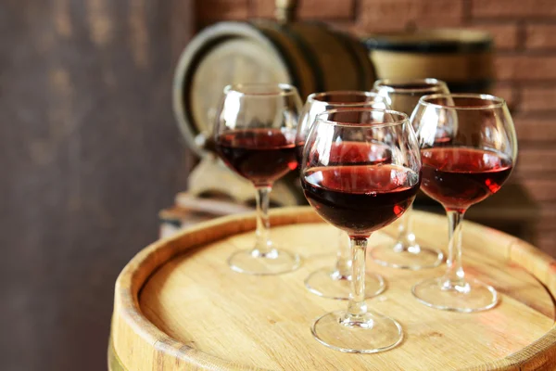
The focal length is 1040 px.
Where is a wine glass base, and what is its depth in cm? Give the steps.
Location: (358, 333)
Edge pixels: (311, 330), (402, 336)
Size in the image = √((402 − 311)² + (336 − 330)²) = 91 px
Physical size ≈ 7.6 cm
Depth = focal length × physical size ÷ size in the image = 1040 × 7.6 ÷ 91 = 86.9 cm
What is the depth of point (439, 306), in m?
0.911
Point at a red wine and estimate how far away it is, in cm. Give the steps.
Location: (360, 195)
Edge pixels: (305, 196), (415, 194)
Size in the image = √((415 − 305)² + (196 − 194)²) = 110 px
Physical size ≈ 8.9 cm
Depth = focal length × physical size ÷ size in the image = 1040 × 8.9 ÷ 110 = 84.1 cm
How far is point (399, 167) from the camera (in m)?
0.840
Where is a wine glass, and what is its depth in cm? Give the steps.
Location: (359, 209)
Edge pixels: (357, 351), (362, 108)
Size in the image = √((362 − 357)² + (351 − 108)²) = 243 px
Physical size ≈ 19.7 cm
Depth = focal length × physical size ÷ size in the image = 1040 × 19.7 ÷ 243 = 84.3 cm
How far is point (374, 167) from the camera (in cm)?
84.8
